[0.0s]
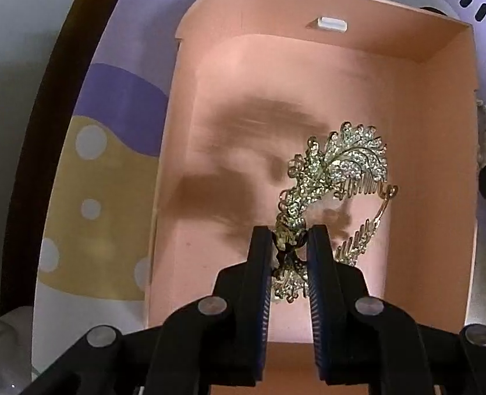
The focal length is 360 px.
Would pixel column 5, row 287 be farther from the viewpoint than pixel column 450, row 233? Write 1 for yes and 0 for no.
1

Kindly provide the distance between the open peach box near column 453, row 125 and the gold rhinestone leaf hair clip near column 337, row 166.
The distance is about 0.064 metres.

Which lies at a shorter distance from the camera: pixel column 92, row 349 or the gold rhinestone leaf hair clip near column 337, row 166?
Going with pixel column 92, row 349.

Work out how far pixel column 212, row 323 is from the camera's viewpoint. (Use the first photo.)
About 0.078 metres.

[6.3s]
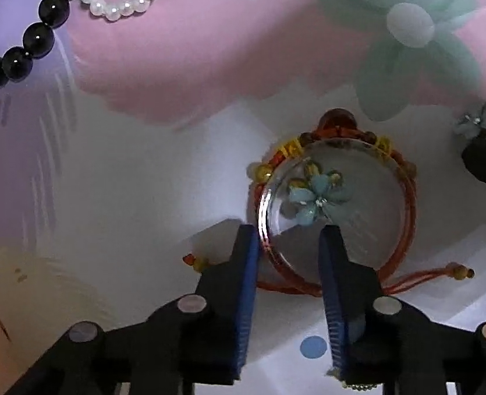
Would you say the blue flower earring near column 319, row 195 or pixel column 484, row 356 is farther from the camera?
It would be the blue flower earring near column 319, row 195.

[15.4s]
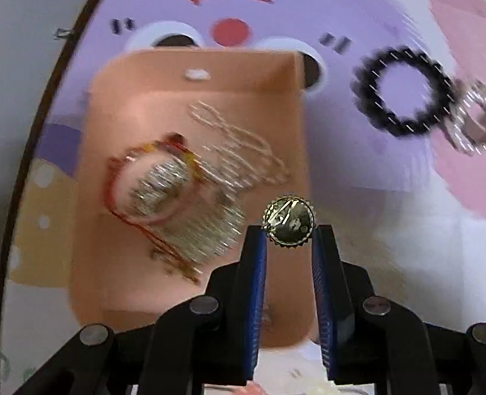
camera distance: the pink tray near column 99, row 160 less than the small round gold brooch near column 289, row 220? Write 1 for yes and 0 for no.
0

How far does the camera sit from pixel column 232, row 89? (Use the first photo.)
The depth is 0.168 metres.

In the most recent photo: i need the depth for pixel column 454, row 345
That's 0.069 metres.

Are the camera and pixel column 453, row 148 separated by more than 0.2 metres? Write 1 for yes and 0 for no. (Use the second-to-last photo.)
0

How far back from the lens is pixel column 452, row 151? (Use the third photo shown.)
Roughly 0.248 metres.

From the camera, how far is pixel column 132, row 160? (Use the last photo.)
0.232 metres.

